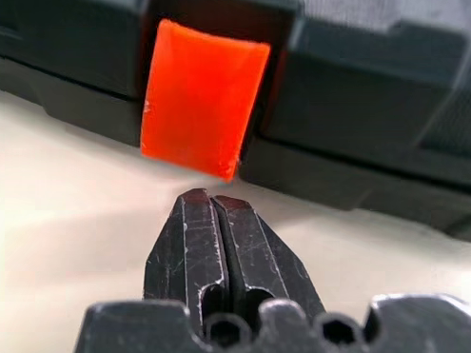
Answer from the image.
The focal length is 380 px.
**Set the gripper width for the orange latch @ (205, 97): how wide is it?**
26mm.

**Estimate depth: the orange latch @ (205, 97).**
90mm.

